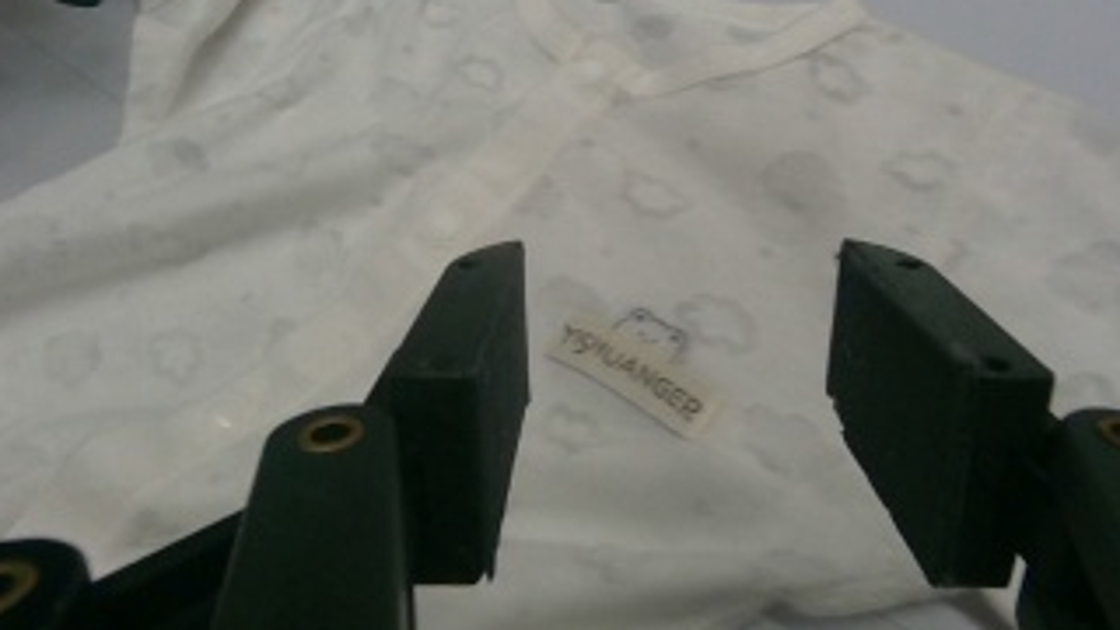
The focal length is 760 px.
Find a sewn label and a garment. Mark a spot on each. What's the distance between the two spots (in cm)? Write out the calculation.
Sewn label: pixel (614, 355), depth ≈ 17.4 cm
Garment: pixel (425, 92), depth ≈ 23.8 cm
Gap across the image ≈ 9.5 cm
Depth gap = 23.8 − 17.4 = 6.4 cm
Straight-line distance = √(gap across the image² + depth gap²) = √(9.5² + 6.4²) = 11.5 cm
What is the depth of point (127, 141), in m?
0.249
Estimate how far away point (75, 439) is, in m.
0.186
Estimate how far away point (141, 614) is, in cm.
6.1
